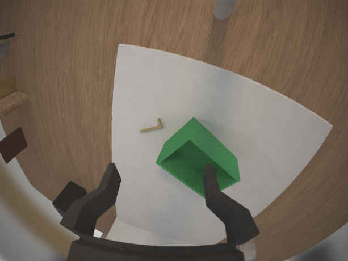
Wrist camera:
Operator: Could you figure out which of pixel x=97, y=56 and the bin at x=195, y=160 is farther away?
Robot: I think pixel x=97, y=56.
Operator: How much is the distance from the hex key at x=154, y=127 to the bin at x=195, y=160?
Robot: About 154 millimetres, straight-line.
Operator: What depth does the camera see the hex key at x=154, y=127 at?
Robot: About 413 millimetres from the camera.
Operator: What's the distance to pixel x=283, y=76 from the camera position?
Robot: It's about 811 millimetres away.
